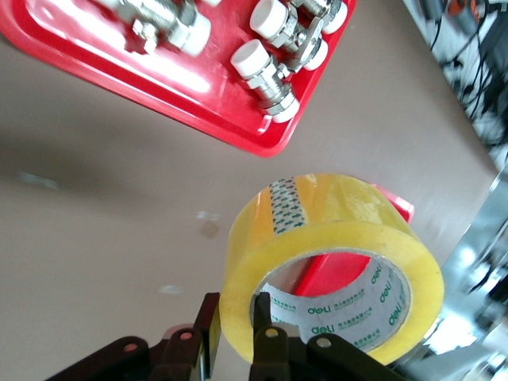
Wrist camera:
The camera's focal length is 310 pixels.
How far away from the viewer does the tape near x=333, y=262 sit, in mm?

659 millimetres

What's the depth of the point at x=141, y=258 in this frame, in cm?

41.9 centimetres

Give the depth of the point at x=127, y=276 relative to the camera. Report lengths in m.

0.419 metres

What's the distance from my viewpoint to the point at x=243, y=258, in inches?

5.3 inches

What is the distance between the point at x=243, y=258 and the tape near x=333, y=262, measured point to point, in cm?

56.3 centimetres

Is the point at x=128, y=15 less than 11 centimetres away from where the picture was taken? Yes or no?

no

